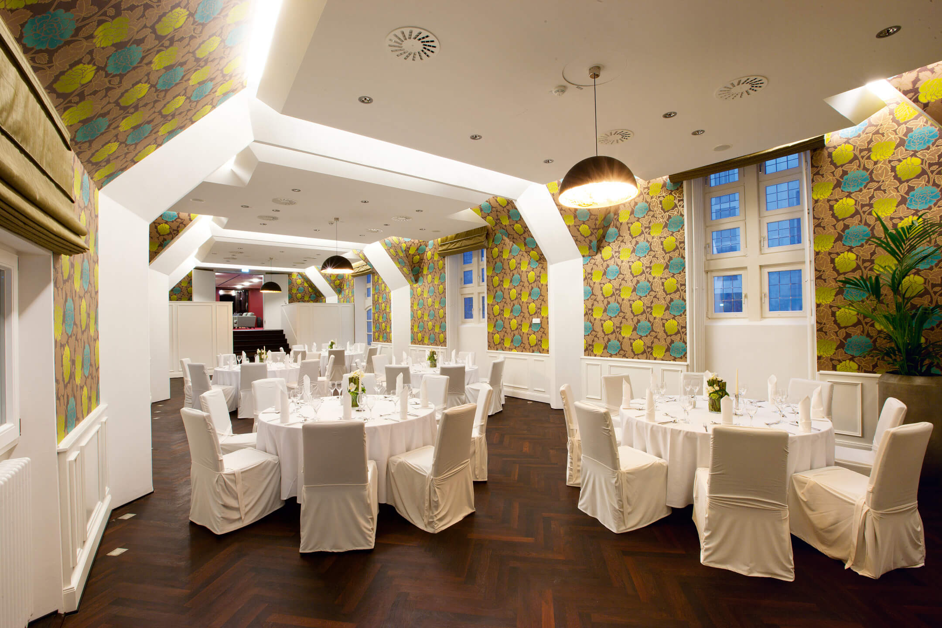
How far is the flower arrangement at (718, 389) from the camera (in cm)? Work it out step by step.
Edges: (709, 371), (717, 412)
Actual span ≈ 35.8 cm
Span in the image = √((717 - 709)² + (412 - 371)²) = 42 px
Focal length ≈ 420 px
Distance from the camera = focal length × actual span / span in the image = 420 × 35.8 / 42 = 358.0 cm
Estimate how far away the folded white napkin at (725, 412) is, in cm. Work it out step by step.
Edges: (726, 395), (728, 425)
Actual span ≈ 23.1 cm
Span in the image = √((728 - 726)² + (425 - 395)²) = 30 px
Distance from the camera = focal length × actual span / span in the image = 420 × 23.1 / 30 = 323.4 cm
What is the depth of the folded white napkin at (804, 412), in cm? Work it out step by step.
Edges: (805, 397), (805, 432)
Actual span ≈ 25.9 cm
Span in the image = 432 - 397 = 35 px
Distance from the camera = focal length × actual span / span in the image = 420 × 25.9 / 35 = 310.8 cm
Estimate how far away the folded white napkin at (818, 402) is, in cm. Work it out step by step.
Edges: (816, 387), (819, 418)
Actual span ≈ 25.5 cm
Span in the image = √((819 - 816)² + (418 - 387)²) = 31 px
Distance from the camera = focal length × actual span / span in the image = 420 × 25.5 / 31 = 345.5 cm
